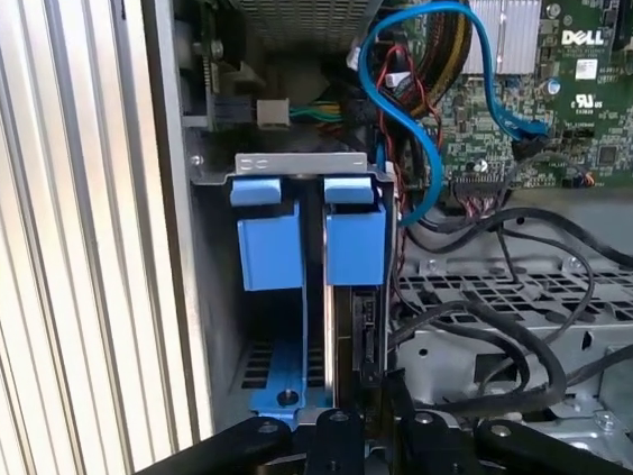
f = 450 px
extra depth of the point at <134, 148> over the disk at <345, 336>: 13 cm.
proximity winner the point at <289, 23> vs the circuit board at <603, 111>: The point at <289, 23>.
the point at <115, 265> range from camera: 32 cm.
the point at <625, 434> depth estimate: 21 cm.
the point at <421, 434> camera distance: 10 cm.
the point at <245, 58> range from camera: 18 cm.
